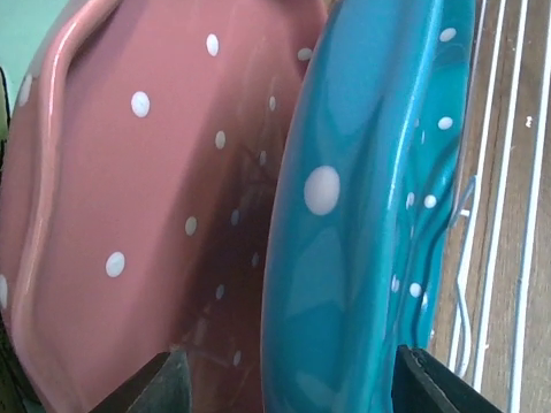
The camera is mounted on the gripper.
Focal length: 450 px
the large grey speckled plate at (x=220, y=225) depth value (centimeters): large grey speckled plate not found
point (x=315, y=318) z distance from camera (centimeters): 8
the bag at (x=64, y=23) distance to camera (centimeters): not in view
